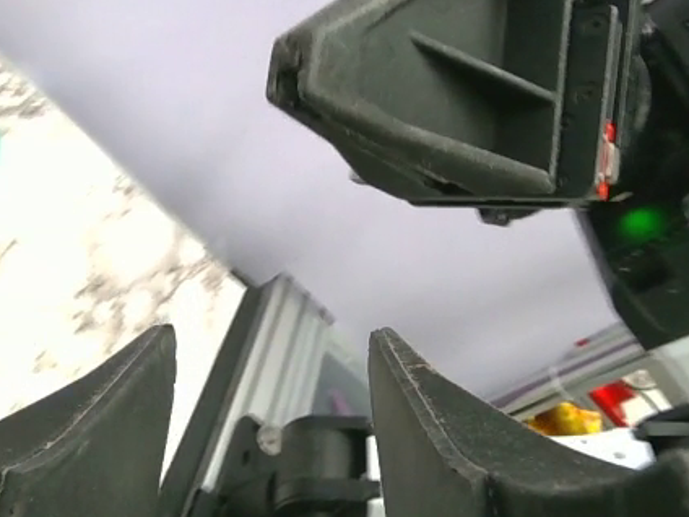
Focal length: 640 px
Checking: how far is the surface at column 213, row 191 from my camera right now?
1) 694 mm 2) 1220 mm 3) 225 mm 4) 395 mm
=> 1) 694 mm
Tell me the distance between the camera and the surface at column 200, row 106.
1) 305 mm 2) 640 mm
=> 2) 640 mm
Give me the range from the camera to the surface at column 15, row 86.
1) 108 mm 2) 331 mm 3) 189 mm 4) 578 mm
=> 4) 578 mm
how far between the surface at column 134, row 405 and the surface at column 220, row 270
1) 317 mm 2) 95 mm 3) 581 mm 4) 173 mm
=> 3) 581 mm
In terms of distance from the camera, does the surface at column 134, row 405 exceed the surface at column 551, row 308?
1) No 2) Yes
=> 1) No
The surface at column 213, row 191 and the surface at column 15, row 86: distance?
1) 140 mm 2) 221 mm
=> 2) 221 mm
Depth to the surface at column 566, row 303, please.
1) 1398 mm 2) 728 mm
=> 2) 728 mm
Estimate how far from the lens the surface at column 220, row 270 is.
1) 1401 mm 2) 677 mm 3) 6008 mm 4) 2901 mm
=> 2) 677 mm
